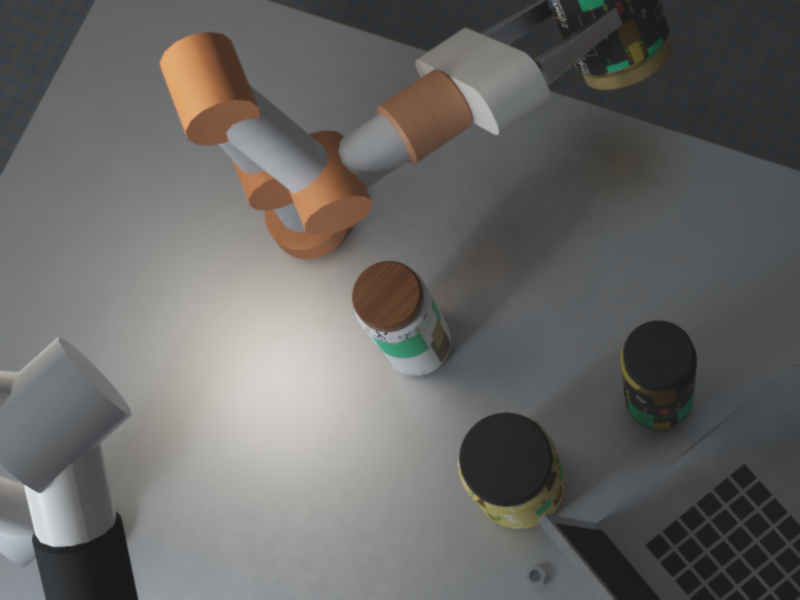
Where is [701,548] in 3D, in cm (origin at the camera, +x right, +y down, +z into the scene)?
(25.7, 21.2, 112.4)

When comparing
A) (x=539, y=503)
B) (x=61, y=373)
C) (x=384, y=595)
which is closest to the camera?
(x=61, y=373)

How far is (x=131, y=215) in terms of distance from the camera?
1.338 metres

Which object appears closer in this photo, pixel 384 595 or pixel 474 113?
pixel 474 113

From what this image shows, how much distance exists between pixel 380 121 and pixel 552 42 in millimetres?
1201

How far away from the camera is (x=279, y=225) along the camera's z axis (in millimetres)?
1265

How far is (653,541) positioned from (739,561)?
0.073 meters

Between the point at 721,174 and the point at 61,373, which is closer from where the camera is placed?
the point at 61,373

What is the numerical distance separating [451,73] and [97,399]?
497 mm

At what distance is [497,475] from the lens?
1.066 meters

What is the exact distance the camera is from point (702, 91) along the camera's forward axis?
2.139 metres

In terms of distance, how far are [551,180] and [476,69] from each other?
8.79 inches

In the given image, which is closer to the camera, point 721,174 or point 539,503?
point 539,503

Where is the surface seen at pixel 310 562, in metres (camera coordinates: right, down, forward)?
(-0.081, 0.238, 1.196)

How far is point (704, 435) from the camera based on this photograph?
115.5 cm

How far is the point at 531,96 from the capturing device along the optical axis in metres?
1.053

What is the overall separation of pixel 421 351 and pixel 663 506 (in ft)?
0.816

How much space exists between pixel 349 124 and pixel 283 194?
199mm

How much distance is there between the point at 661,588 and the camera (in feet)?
3.679

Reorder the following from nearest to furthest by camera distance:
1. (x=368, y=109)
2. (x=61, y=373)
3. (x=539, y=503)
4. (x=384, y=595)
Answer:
(x=61, y=373) < (x=539, y=503) < (x=384, y=595) < (x=368, y=109)

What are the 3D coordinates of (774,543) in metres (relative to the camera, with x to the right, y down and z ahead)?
(0.316, 0.206, 1.114)

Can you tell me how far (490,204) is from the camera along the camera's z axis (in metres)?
1.269

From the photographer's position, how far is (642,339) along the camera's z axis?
3.439 ft
